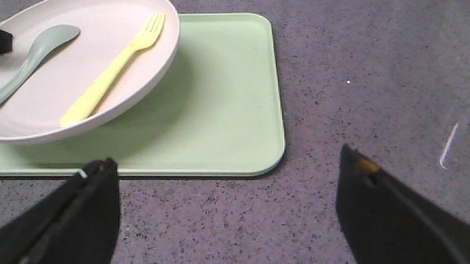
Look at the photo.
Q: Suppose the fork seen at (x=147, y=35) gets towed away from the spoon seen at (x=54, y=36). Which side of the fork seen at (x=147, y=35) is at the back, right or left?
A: Left
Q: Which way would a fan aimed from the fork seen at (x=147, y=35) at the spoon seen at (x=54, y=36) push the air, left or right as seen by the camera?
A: Left
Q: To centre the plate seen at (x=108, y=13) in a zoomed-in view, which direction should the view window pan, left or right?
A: Left
